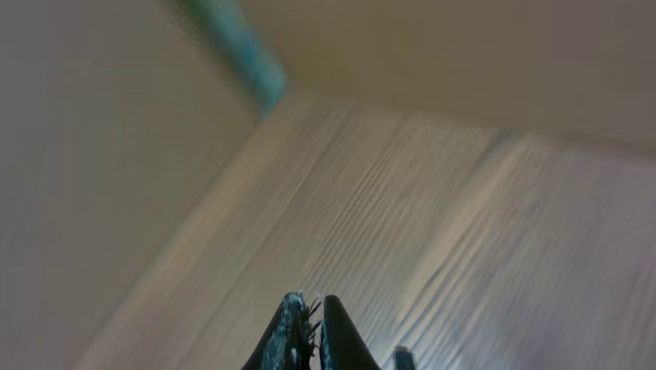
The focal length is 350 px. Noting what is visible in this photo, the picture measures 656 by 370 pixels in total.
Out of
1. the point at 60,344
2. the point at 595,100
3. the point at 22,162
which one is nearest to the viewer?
the point at 595,100

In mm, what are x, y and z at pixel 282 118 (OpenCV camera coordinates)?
(-78, -113, 601)

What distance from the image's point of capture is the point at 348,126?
0.524 meters

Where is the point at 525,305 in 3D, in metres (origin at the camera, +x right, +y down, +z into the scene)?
(0.173, 0.105, 0.310)

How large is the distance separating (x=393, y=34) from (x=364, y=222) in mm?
211

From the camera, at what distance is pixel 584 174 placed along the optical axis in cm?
34.8

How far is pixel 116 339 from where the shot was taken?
491mm

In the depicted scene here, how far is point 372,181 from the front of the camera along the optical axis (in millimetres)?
451

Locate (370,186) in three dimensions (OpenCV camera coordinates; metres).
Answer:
(0.053, 0.001, 0.450)

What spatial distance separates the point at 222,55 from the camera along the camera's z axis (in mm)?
544

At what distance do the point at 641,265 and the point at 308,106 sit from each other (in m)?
0.460

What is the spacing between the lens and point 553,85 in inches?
12.30

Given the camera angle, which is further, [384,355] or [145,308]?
[145,308]

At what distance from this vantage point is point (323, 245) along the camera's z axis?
43.2 centimetres

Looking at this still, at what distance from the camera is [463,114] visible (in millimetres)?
414

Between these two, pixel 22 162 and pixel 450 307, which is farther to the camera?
pixel 22 162

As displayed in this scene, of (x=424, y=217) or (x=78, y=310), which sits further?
(x=78, y=310)

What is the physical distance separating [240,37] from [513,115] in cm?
41.4

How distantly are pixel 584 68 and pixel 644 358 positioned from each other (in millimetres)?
223

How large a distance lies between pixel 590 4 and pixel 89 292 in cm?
63.4

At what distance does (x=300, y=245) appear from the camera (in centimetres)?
44.6

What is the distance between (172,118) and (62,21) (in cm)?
16.8

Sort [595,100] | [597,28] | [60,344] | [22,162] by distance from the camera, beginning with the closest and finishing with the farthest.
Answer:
[597,28]
[595,100]
[22,162]
[60,344]
